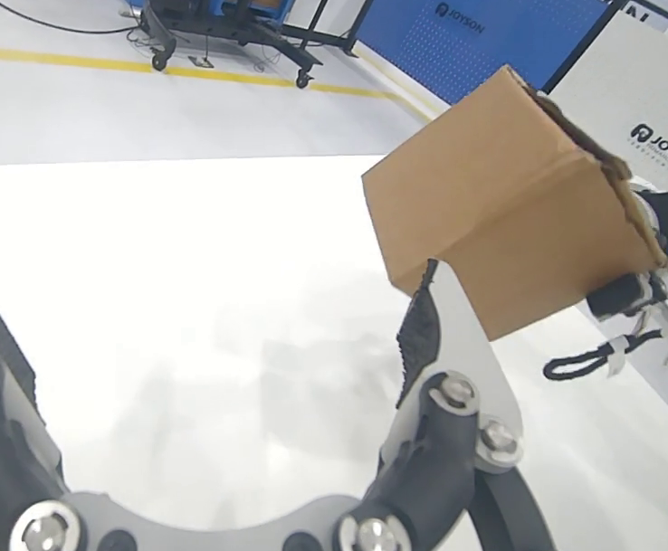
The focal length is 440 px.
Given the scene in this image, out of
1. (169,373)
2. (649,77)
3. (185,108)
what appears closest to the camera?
(169,373)

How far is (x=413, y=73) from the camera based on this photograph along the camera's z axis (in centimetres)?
346.9

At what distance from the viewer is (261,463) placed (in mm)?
274

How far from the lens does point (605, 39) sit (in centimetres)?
271.8

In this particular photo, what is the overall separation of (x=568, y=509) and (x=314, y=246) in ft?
1.018

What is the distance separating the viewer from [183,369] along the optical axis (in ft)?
0.926

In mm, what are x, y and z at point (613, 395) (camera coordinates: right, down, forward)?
(314, 137, 584)

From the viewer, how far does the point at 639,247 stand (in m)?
0.221

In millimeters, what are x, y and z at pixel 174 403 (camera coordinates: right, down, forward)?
(-99, 82, 264)

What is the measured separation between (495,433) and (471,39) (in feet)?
11.820

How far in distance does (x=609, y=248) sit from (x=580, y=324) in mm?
494

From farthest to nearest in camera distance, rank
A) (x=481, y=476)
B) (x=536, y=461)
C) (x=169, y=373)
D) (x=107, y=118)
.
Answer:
(x=107, y=118) → (x=536, y=461) → (x=169, y=373) → (x=481, y=476)

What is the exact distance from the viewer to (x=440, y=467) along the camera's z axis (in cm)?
7.5

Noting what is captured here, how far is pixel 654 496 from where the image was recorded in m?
0.496

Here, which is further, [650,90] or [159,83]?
[650,90]

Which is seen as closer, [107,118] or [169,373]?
[169,373]

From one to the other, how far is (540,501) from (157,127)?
163.5 cm

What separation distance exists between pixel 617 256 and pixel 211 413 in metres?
0.230

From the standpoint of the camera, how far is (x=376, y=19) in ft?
11.605

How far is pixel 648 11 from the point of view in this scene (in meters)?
2.607

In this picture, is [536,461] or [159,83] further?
[159,83]

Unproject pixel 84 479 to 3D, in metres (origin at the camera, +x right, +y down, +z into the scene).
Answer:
(-0.128, 0.109, 0.207)

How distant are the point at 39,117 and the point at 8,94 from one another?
163 millimetres
